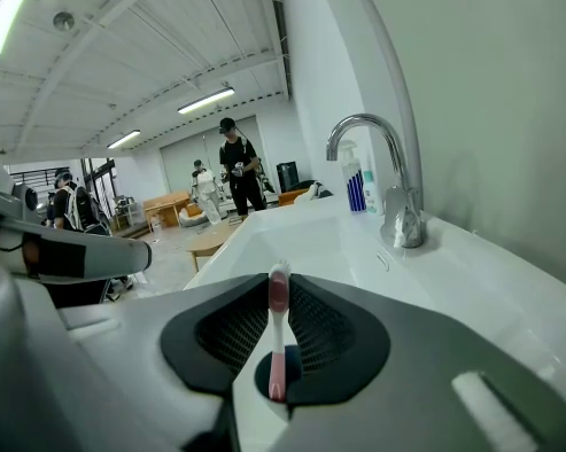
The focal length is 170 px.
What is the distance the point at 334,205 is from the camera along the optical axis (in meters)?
0.675

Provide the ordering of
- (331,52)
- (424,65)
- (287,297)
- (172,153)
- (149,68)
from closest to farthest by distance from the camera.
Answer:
(287,297)
(424,65)
(331,52)
(149,68)
(172,153)

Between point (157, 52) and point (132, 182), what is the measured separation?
4.732m

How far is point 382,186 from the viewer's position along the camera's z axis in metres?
0.503

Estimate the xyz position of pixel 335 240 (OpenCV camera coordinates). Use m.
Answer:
(0.181, 0.052, 0.593)

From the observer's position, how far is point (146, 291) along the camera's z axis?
2.161 meters

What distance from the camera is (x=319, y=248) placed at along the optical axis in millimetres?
607

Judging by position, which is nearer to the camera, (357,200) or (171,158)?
(357,200)

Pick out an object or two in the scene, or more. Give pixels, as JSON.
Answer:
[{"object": "cup", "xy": [293, 366]}]

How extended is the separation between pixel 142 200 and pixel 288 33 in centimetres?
595.6

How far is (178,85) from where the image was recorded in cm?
230.9

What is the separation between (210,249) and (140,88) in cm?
318.4

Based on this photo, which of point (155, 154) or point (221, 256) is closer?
point (221, 256)

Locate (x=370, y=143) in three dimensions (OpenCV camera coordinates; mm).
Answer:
(278, -252, 475)

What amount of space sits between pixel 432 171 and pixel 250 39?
2889mm

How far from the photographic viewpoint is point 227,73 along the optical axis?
2173mm

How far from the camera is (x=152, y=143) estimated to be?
4198 mm

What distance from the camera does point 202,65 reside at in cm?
197.1
